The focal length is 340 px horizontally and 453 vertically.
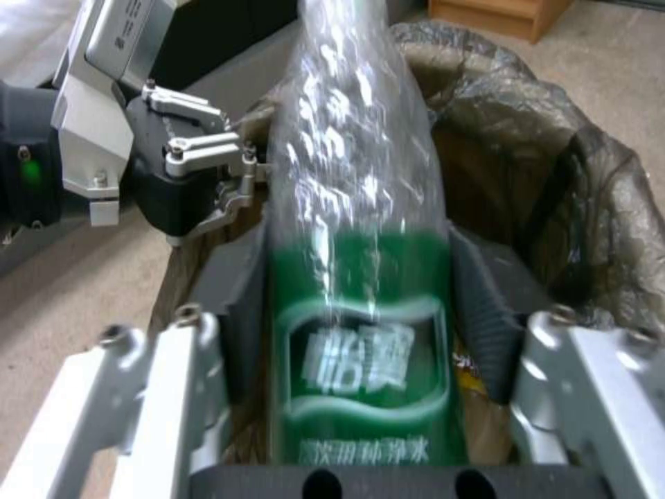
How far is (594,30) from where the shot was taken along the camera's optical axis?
104.6 cm

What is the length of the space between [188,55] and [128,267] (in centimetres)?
40.2

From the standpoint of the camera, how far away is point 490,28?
1.119 metres

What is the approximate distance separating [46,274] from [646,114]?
148.5 centimetres

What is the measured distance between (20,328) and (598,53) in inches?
62.69

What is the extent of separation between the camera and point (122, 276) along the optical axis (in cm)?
77.6

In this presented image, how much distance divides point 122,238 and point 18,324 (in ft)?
0.809

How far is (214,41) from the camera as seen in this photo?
82.1 centimetres

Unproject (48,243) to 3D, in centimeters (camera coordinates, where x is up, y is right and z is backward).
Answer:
(2.0, -74.3, -87.1)

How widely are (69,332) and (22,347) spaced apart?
0.103 metres

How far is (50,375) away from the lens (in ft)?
2.157

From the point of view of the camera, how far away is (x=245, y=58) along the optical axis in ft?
2.904

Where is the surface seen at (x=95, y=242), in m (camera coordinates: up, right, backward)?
(0.022, -0.609, -0.854)

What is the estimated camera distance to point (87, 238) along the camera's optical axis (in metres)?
0.869

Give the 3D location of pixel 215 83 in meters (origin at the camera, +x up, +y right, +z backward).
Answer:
(0.329, -0.306, -0.864)

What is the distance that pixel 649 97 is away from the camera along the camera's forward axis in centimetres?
82.8

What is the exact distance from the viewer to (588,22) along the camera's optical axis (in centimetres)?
108.4

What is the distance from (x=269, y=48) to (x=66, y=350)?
0.713 m
